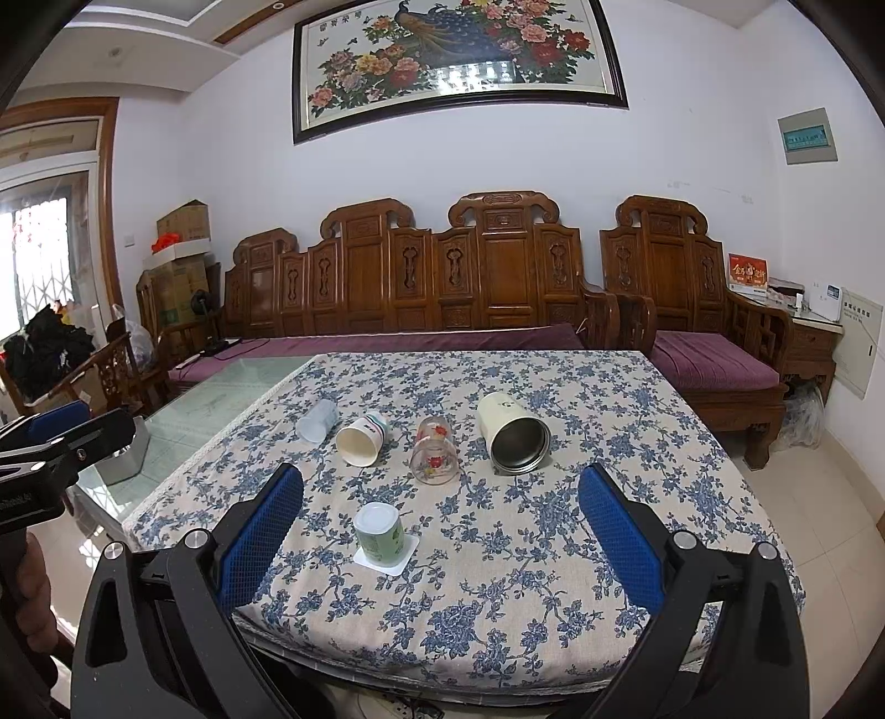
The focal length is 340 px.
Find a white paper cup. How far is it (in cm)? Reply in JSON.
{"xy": [360, 440], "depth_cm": 50.5}
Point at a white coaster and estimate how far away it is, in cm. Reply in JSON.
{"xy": [410, 547], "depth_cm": 36.3}
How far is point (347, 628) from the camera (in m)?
0.259
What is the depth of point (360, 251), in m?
1.657
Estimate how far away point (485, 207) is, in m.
1.470
